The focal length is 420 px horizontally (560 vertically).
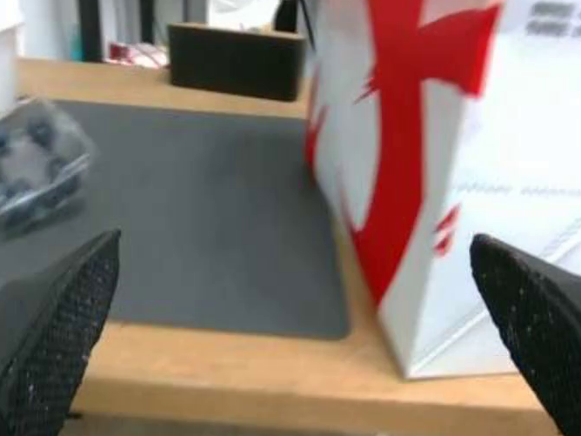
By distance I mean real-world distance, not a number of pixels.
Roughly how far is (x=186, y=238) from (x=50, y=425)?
10.48 inches

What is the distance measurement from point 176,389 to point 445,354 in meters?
0.14

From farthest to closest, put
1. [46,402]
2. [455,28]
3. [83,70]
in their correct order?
[83,70] > [455,28] > [46,402]

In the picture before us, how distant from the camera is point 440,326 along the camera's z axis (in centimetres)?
22.0

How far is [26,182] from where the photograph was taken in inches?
13.87

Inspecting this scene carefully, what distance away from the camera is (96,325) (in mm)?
103

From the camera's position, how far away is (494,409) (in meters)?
0.22

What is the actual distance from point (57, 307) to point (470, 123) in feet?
0.56

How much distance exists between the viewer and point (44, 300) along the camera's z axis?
8.3 centimetres

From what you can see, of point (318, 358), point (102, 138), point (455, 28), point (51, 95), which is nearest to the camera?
point (455, 28)

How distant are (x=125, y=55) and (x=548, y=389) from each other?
1302 mm

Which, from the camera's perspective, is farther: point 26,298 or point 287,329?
point 287,329

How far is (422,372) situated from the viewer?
0.748ft

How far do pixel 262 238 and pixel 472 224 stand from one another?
0.19 m

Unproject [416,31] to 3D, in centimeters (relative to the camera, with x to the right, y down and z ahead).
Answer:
(6.3, -7.1, 22.0)

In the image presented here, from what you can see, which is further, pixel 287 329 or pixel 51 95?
pixel 51 95

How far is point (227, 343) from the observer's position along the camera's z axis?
0.821 ft

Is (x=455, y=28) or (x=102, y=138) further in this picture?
(x=102, y=138)

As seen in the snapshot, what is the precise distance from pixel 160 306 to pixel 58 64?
0.67m

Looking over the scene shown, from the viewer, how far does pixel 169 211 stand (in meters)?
0.38

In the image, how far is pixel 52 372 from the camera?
0.08 metres

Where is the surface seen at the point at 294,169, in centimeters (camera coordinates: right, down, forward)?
(0.3, -4.1, 48.2)

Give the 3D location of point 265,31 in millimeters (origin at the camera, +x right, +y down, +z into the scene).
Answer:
(-43, -229, 698)
